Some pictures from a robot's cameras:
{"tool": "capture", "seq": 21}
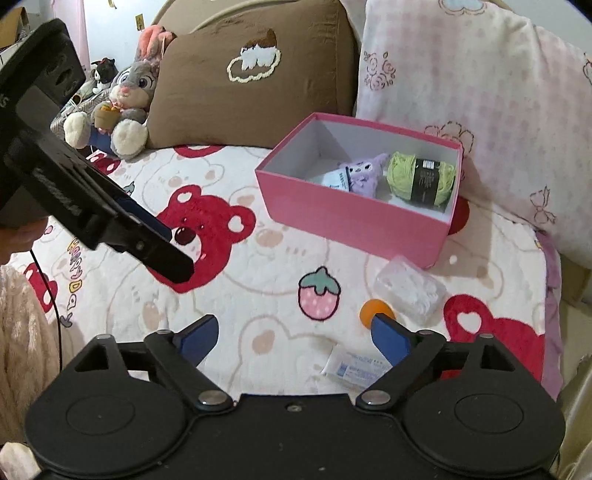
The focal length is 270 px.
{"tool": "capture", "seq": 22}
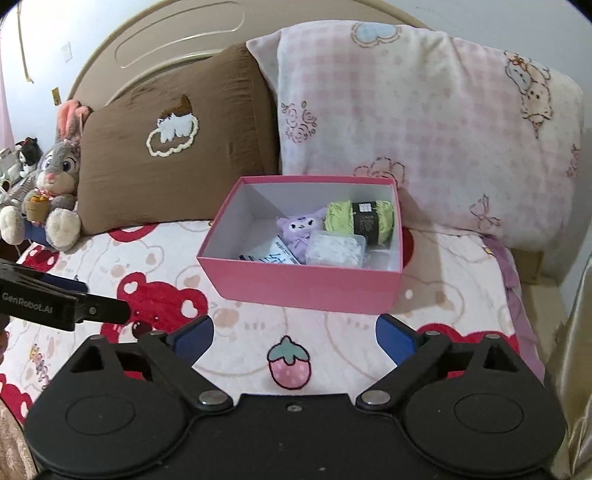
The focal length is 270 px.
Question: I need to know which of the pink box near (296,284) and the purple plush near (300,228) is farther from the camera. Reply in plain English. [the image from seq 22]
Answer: The purple plush is further.

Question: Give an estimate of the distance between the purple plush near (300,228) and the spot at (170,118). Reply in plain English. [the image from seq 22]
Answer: It's about 34.6 centimeters.

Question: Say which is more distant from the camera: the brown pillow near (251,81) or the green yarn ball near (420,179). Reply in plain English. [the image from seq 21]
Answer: That would be the brown pillow.

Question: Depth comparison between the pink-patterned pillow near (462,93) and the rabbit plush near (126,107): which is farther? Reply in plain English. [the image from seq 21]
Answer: The rabbit plush.

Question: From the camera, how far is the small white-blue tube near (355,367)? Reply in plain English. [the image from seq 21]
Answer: Depth: 28.5 centimeters.

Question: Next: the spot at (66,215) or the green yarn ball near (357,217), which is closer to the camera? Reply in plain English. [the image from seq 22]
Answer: Looks like the green yarn ball near (357,217).

